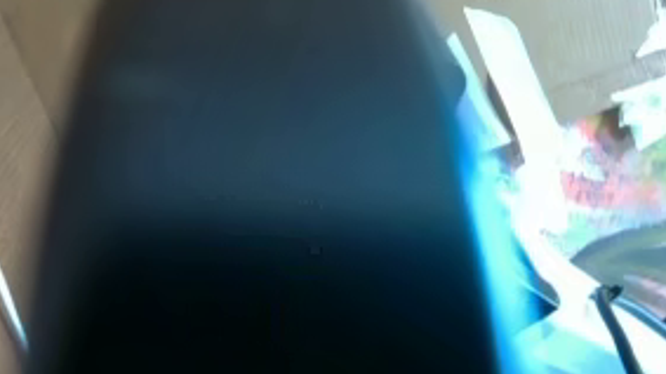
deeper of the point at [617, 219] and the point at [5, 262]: The point at [617, 219]
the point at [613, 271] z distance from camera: 115.9 cm
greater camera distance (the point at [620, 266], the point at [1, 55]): The point at [620, 266]
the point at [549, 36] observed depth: 100.5 cm
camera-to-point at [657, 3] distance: 100.8 cm
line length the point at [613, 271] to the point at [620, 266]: 1.1 cm
